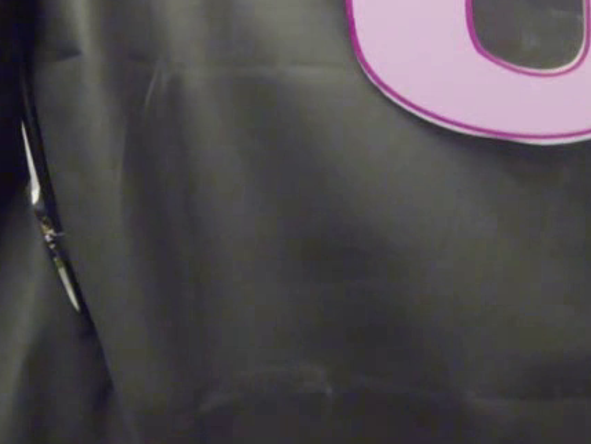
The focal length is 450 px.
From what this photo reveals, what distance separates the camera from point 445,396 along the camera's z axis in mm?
436

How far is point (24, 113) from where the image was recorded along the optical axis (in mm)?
315

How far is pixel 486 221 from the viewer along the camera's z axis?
37.8 centimetres

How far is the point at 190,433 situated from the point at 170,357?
0.117 meters

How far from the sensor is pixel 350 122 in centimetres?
37.0

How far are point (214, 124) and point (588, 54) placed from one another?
32.7 cm

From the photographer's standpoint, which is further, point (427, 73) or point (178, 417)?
point (178, 417)

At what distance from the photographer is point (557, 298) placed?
1.265ft

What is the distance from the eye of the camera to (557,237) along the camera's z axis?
1.210ft

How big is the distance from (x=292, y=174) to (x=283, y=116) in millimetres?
58

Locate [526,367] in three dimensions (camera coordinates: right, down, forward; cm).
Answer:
(24.9, 16.5, 41.1)

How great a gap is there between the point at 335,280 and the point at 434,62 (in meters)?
0.239

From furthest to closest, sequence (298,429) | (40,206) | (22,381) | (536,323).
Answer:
(298,429), (536,323), (40,206), (22,381)

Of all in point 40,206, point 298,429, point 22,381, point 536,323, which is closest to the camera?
point 22,381

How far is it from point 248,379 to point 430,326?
198 mm

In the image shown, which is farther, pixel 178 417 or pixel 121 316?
pixel 178 417

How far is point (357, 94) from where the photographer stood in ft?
1.188

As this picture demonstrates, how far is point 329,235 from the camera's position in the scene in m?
0.403

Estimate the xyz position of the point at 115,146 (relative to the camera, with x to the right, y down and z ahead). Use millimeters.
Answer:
(-136, -70, 323)

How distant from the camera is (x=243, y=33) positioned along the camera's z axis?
34.9cm

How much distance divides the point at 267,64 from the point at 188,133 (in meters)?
0.095

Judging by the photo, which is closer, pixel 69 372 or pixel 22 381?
pixel 22 381

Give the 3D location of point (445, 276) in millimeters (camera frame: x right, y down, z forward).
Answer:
(140, 54, 400)
